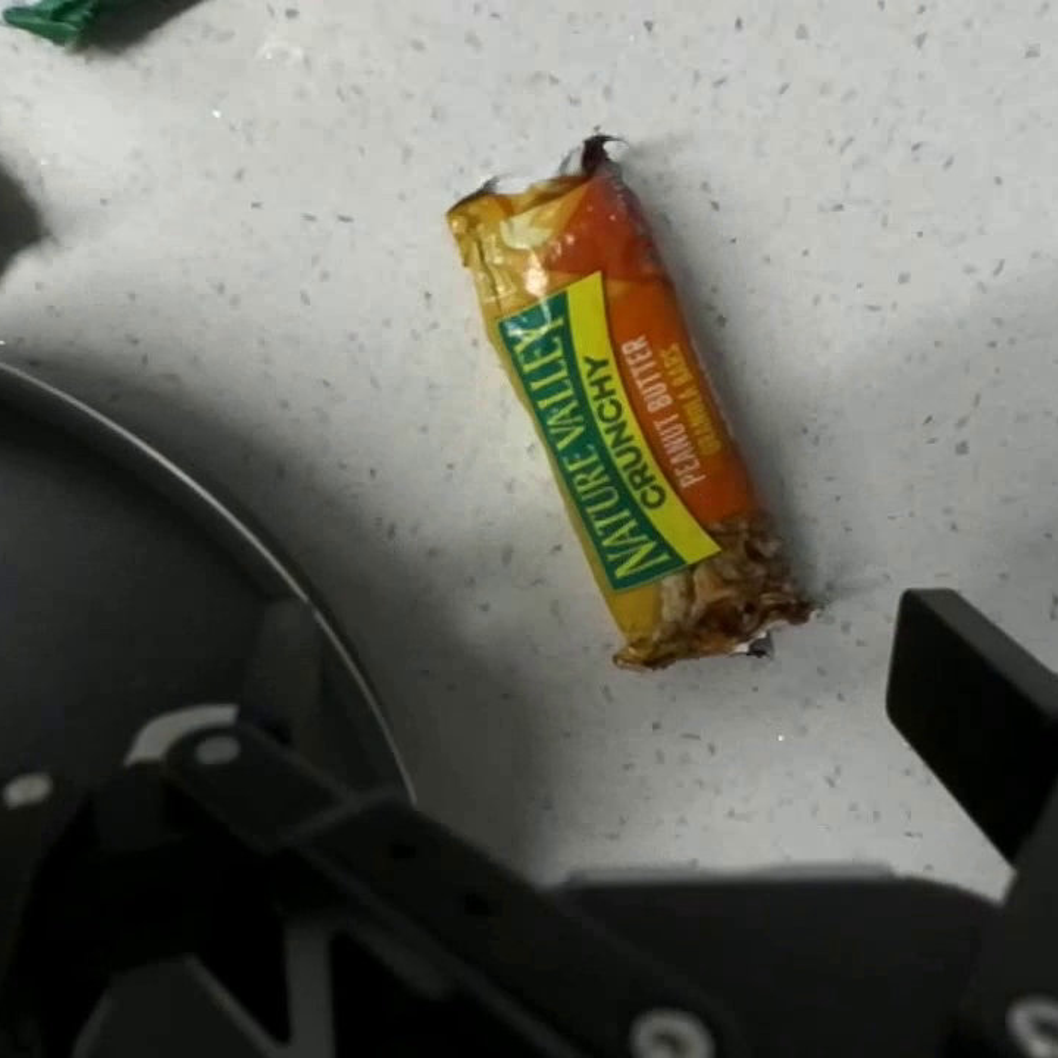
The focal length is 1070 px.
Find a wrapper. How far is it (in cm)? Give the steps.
Location: (684, 548)
Opposite edges: (524, 188), (722, 653)
Span in the image = √((722 − 524)² + (653 − 188)²) = 505 px
Real span ≈ 11.1 cm
Distance from the camera = focal length × real span ÷ span in the image = 1070 × 11.1 ÷ 505 = 23.5 cm
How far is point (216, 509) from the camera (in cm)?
20.3
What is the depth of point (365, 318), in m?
0.253
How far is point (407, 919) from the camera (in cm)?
8.2
